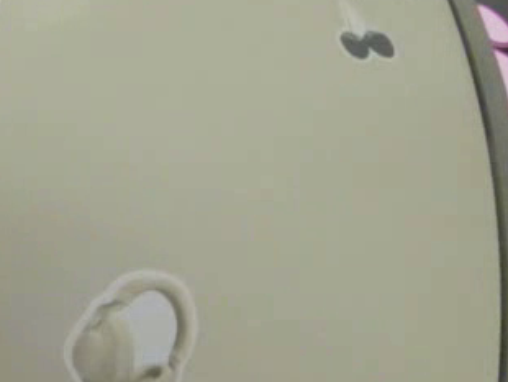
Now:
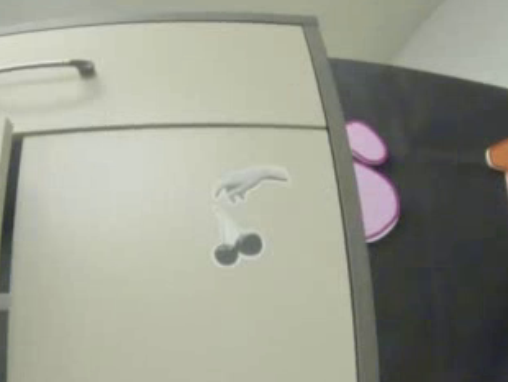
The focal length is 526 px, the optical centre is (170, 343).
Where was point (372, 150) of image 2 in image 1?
[501, 33]
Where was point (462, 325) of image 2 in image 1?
out of view
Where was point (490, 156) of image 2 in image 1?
out of view
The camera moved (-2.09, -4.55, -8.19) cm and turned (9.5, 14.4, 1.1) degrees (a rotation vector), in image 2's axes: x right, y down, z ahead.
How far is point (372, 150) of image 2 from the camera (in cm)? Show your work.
Same point in image 1: (501, 33)
Lens distortion: too large to triangulate
Depth by eye ≈ 75.5 cm
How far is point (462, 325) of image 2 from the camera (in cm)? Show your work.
Same point in image 1: out of view, so can't triangulate
Depth by eye ≈ 69.6 cm
